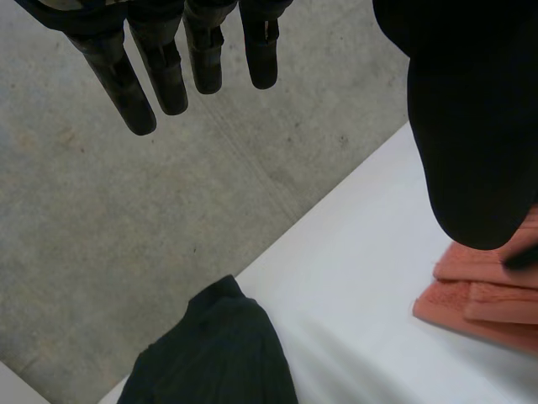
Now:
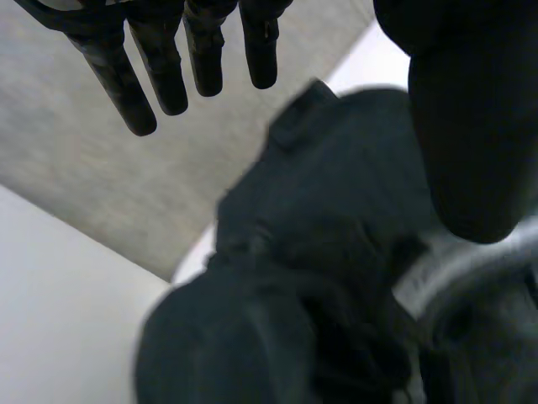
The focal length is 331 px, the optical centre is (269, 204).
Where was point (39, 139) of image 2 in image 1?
[2, 284]
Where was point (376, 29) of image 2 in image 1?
[294, 230]
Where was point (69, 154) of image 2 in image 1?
[23, 298]
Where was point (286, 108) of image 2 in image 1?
[204, 291]
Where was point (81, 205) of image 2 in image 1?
[18, 342]
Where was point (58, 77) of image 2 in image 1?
[35, 239]
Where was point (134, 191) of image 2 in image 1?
[70, 334]
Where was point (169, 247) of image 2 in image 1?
[87, 388]
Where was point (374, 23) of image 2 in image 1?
[297, 221]
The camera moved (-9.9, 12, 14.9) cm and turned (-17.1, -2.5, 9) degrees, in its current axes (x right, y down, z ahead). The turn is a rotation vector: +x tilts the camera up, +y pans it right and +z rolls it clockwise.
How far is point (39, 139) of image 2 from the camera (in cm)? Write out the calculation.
In image 1: (2, 284)
Lens distortion: small
With the camera's turn undone = (2, 284) rotated by (17.1, 2.5, -9) degrees = (43, 220)
Parallax in y = 220 - 139 = 81 px
Pixels from centre = 220 - 204 = 16 px
Depth = (focal length * move down - pixels from centre * move ahead) / parallax = (331 * 12 - 16 * 14.9) / 81 = (3972 - 238.4) / 81 = 3733.6 / 81 = 46.1 cm
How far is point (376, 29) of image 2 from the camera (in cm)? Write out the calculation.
In image 1: (294, 230)
Lens distortion: small
With the camera's turn undone = (294, 230) rotated by (17.1, 2.5, -9) degrees = (305, 125)
Parallax in y = 125 - 29 = 96 px
Pixels from centre = 125 - 204 = -79 px
Depth = (focal length * move down - pixels from centre * move ahead) / parallax = (331 * 12 - (-79) * 14.9) / 96 = (3972 - (-1177.1)) / 96 = 5149.1 / 96 = 53.6 cm
